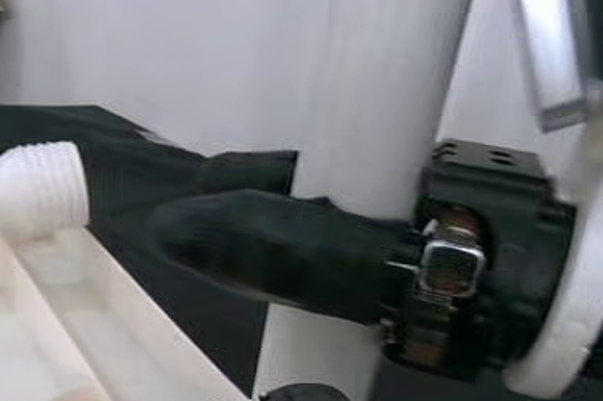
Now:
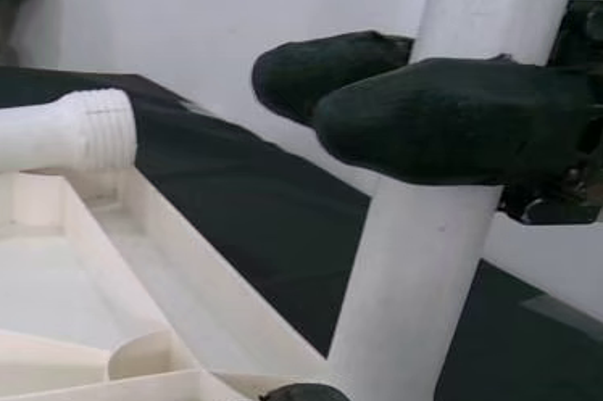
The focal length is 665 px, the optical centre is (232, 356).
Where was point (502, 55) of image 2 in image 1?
moved
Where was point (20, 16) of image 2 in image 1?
out of view
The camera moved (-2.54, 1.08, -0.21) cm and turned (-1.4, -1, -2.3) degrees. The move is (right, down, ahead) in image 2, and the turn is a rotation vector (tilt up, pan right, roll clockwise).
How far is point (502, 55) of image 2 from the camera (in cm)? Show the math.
Match in image 1: it moved, so can't triangulate
Estimated depth ≈ 17.2 cm
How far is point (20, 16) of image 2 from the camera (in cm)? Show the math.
Match in image 1: out of view, so can't triangulate
Estimated depth ≈ 108.3 cm
